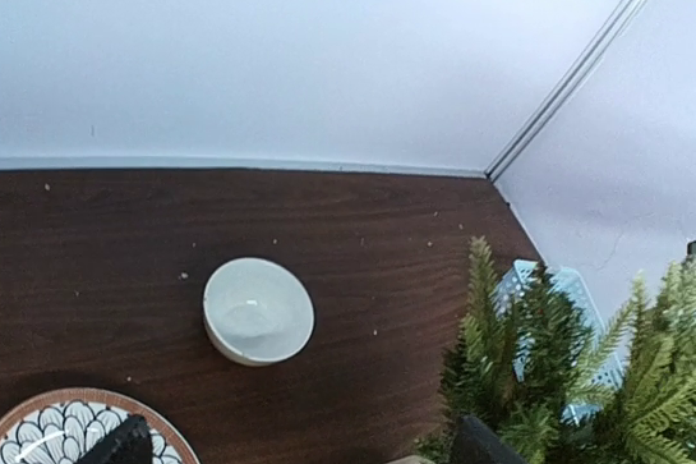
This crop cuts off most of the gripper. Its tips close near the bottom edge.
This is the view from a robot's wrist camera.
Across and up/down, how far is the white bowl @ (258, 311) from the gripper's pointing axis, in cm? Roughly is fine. It's 5 centimetres to the left and 20 centimetres down.
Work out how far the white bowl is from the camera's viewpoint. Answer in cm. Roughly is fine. Roughly 48 centimetres from the viewpoint.
